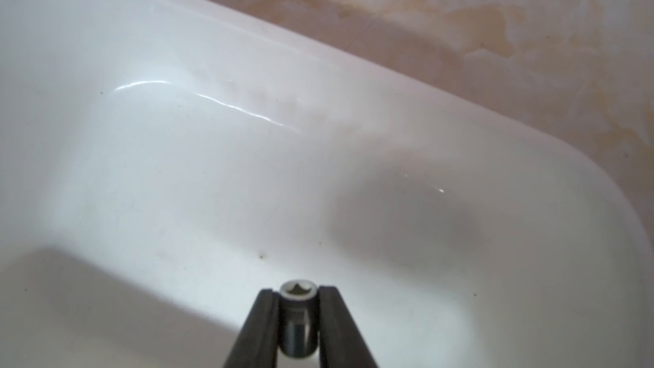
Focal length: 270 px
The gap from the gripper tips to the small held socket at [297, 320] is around 1.4 cm.
